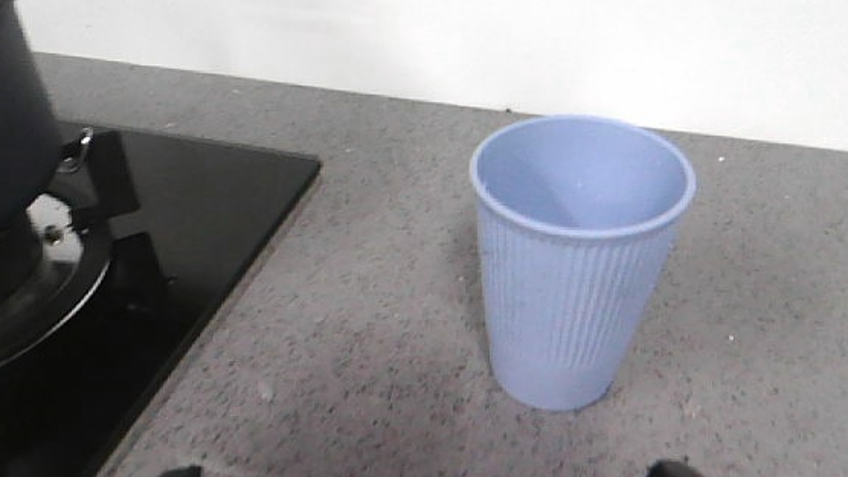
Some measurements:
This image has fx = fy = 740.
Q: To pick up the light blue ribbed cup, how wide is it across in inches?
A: 2.7
